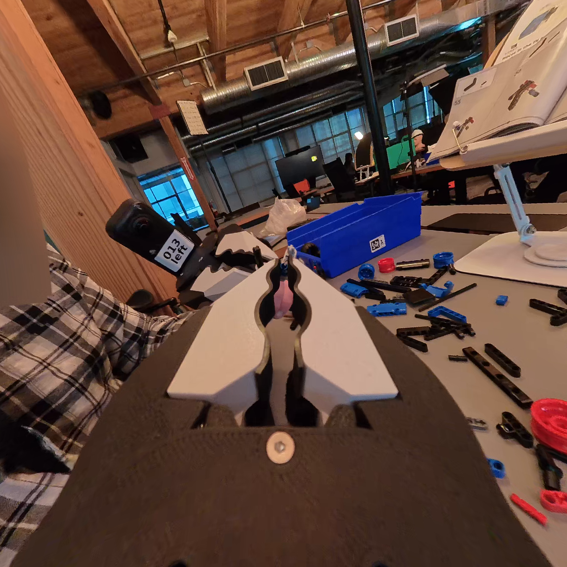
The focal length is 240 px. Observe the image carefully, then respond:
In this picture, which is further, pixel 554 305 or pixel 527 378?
pixel 554 305

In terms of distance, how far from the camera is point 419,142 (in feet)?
11.506

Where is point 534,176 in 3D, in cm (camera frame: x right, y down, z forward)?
(194.1, -82.7, 184.3)

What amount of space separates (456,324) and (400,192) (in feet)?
11.201

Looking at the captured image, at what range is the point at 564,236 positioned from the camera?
36.6 cm

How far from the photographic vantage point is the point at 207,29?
352.0 centimetres

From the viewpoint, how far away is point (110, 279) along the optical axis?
651mm

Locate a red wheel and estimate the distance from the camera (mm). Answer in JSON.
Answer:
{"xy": [549, 426], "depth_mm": 166}

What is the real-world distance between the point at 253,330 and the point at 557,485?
0.699ft

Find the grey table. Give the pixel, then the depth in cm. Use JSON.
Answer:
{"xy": [506, 337], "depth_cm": 25.2}

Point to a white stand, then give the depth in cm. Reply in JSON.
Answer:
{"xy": [515, 208], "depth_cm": 37.3}

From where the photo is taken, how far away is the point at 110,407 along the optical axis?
60 millimetres

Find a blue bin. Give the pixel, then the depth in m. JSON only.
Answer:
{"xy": [353, 233], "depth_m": 0.514}

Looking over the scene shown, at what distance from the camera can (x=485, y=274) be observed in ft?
1.162

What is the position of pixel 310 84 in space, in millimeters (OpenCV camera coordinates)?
(556, -4152, 4952)

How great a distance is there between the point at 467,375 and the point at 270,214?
2.885 ft

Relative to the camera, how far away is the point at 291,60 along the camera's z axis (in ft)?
13.982

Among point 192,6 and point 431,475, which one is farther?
point 192,6

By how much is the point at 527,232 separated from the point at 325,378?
0.511m

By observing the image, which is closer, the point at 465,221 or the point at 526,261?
the point at 526,261

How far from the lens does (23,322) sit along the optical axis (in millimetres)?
228
